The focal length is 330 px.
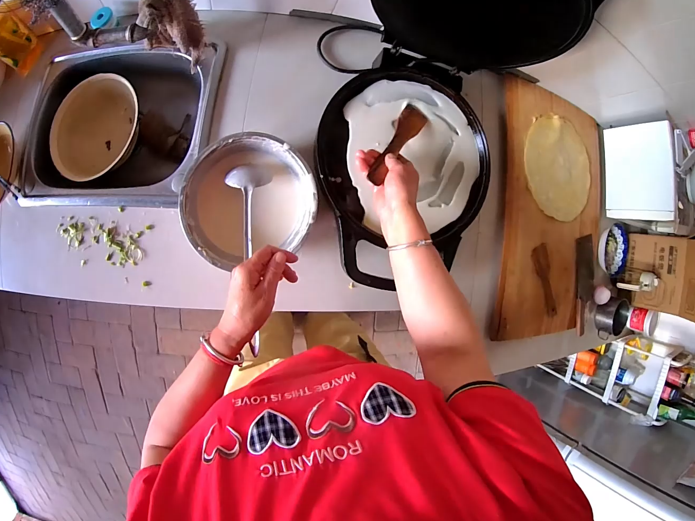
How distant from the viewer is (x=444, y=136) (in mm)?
583

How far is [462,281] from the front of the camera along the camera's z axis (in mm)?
696

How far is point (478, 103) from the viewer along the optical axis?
0.65 meters

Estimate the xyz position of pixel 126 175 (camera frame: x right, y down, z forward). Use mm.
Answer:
(-508, -189, 600)

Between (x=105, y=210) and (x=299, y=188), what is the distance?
0.39m

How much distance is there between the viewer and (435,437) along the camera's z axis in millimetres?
233

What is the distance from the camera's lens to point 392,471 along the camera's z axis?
206mm

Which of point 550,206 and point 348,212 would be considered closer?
point 348,212

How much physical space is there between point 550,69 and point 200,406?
101.2cm

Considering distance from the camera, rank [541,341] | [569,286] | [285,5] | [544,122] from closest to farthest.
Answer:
[285,5], [544,122], [569,286], [541,341]

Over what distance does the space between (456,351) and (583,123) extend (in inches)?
33.55

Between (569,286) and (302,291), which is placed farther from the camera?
(569,286)

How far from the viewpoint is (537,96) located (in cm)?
67.6

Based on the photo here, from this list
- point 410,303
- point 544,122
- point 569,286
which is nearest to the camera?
point 410,303

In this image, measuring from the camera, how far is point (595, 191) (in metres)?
0.77

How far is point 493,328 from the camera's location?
712 millimetres

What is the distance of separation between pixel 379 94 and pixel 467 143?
20.2cm

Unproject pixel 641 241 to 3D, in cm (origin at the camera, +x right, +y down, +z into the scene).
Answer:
(104.9, -6.7, 81.3)

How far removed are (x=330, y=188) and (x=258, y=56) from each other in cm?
31.9

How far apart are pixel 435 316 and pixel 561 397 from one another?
54.98 inches

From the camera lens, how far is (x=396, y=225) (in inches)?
17.26

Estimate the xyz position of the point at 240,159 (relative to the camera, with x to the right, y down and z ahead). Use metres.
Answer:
(-0.183, -0.168, 0.511)

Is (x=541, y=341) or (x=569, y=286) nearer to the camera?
(x=569, y=286)
